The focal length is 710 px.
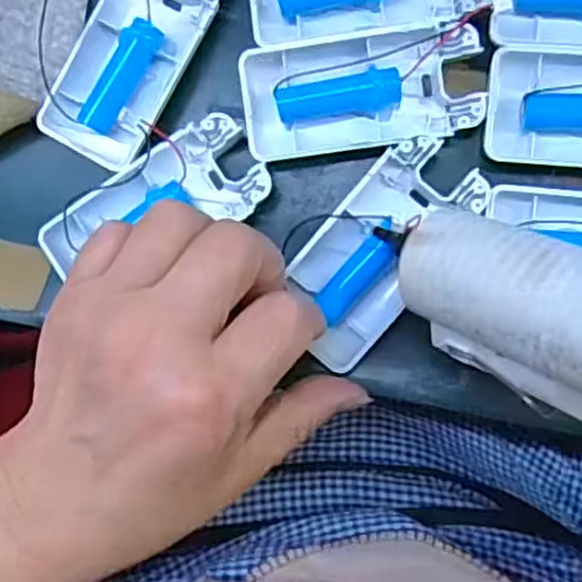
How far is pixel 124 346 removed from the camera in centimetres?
22.1

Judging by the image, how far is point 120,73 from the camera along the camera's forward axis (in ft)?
0.96

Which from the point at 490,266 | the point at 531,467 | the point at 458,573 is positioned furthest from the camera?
the point at 531,467

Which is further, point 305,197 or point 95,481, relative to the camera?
point 305,197

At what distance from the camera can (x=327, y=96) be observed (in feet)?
0.92

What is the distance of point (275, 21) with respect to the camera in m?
0.30

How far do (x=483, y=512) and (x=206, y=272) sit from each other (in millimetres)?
172

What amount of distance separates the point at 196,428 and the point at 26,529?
6.8 centimetres

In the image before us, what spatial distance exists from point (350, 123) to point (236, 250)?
90 mm

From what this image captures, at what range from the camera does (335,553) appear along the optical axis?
27.2 centimetres

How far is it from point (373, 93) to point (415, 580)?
181mm

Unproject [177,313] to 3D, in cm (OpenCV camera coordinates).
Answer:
(-3.6, 0.7, 22.2)

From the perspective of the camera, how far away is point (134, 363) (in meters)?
0.22

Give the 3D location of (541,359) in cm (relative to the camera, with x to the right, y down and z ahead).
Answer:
(7.2, 2.0, 20.5)

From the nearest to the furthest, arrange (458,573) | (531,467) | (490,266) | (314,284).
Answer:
(490,266)
(458,573)
(314,284)
(531,467)

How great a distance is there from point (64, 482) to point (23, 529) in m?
0.02

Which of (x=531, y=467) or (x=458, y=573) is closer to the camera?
(x=458, y=573)

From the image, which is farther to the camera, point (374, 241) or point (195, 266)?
point (374, 241)

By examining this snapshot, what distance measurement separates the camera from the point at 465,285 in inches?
8.74

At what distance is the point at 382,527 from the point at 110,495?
11.4 cm

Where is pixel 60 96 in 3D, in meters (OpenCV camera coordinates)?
(-0.097, -0.082, 0.294)

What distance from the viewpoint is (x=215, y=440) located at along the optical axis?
0.724ft

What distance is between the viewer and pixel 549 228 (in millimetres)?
284
